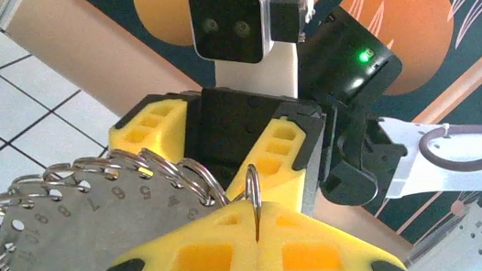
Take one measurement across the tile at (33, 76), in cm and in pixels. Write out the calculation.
Actual span ≈ 9.4 cm
Edges: (15, 64), (65, 98)
Span in pixels = sqrt((65 - 15)^2 + (98 - 64)^2) = 60 px
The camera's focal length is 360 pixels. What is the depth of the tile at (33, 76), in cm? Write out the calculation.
Depth = focal length * actual span / span in pixels = 360 * 9.4 / 60 = 56.4 cm
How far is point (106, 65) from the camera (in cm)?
71.2
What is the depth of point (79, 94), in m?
0.63
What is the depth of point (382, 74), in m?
0.27
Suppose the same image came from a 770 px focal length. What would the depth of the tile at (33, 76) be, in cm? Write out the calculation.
Depth = focal length * actual span / span in pixels = 770 * 9.4 / 60 = 120.6 cm
